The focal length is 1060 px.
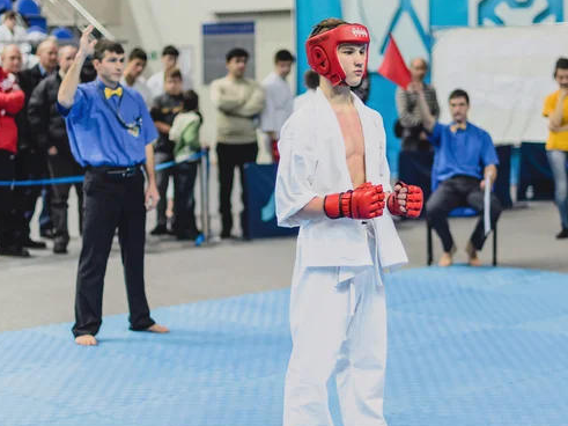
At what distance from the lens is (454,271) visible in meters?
9.08

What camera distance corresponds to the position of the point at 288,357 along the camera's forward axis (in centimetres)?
616

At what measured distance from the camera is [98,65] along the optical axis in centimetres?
653

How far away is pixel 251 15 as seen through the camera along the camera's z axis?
21.1 meters

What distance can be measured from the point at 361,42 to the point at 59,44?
13089mm

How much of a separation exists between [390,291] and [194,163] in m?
3.41

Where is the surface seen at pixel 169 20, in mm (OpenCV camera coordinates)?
(-2375, -3994, 22058)

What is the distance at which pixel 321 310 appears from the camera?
4.02 metres

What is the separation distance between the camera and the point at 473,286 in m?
8.39

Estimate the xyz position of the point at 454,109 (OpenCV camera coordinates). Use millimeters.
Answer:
(1477, -899, 9216)

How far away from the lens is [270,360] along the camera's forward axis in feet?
20.0

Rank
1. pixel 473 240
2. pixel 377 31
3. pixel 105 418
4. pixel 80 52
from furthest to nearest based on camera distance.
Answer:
pixel 377 31
pixel 473 240
pixel 80 52
pixel 105 418

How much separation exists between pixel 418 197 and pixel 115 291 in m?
4.78

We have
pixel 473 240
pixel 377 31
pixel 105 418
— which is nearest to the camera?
pixel 105 418

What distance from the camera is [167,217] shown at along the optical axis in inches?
465

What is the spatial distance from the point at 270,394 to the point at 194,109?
600 centimetres

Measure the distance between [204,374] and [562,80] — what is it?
6.05 m

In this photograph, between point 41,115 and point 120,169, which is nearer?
point 120,169

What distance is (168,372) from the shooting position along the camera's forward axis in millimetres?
5874

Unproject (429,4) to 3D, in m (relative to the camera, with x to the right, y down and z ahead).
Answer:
(2.36, -3.38, 17.15)

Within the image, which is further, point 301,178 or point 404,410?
point 404,410

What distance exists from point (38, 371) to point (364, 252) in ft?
8.64

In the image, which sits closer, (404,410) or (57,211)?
(404,410)
